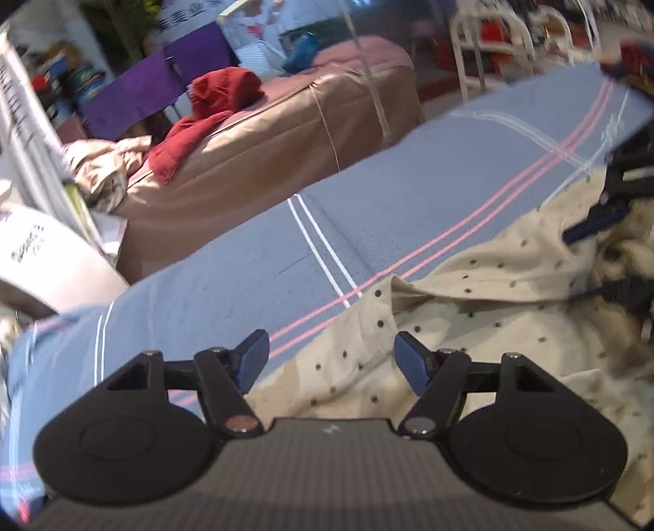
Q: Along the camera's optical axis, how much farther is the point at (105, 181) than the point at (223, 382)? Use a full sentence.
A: Along the optical axis, the point at (105, 181) is offset behind the point at (223, 382) by 689 mm.
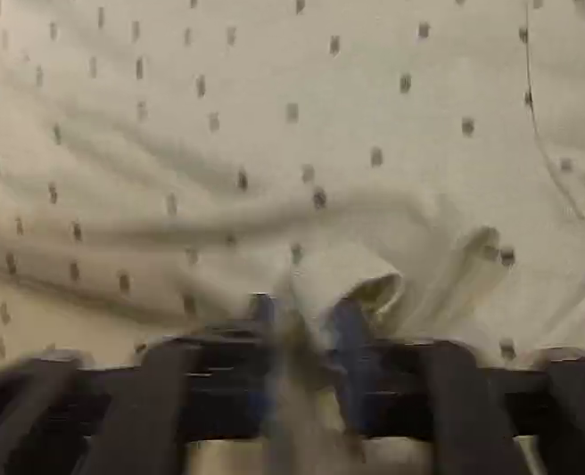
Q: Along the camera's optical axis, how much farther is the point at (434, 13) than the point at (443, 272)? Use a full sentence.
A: Along the optical axis, the point at (434, 13) is offset behind the point at (443, 272) by 53 mm.
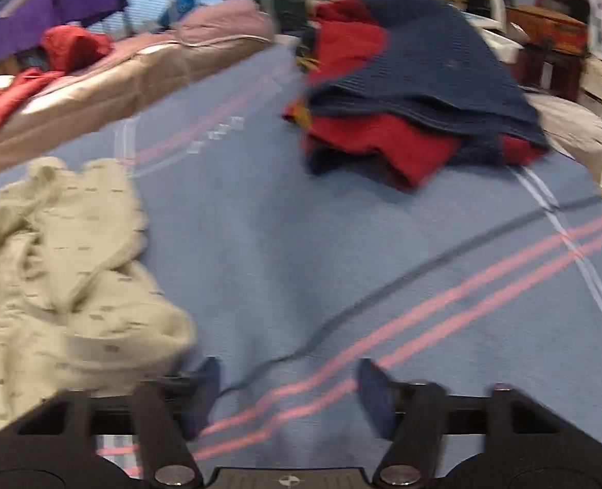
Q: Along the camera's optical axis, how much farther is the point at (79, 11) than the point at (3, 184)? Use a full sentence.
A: Along the optical axis, the point at (79, 11) is offset behind the point at (3, 184) by 1080 mm.
